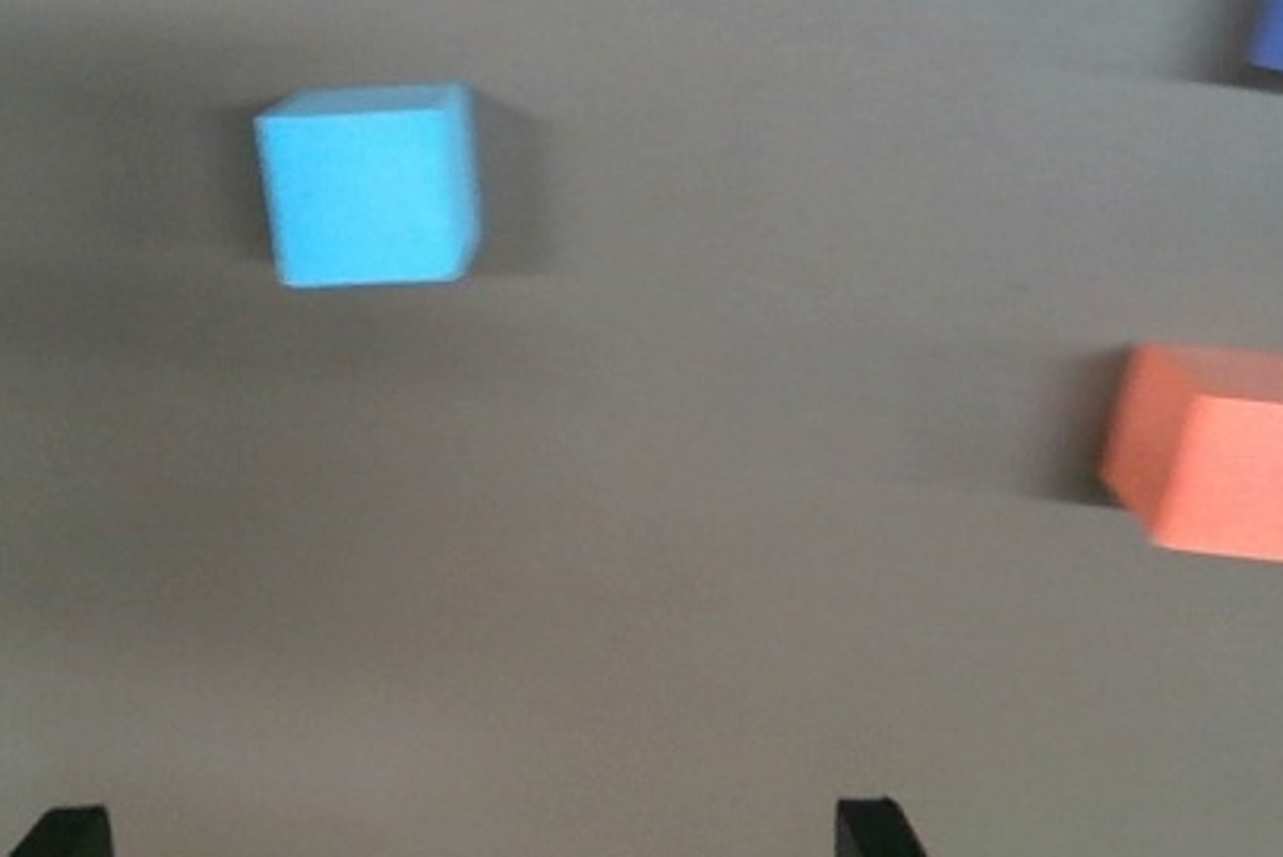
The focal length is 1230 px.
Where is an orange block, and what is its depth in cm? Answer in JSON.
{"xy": [1240, 453], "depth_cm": 42.6}
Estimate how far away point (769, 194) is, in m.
0.47
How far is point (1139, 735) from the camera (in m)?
0.54
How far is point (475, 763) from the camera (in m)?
0.57
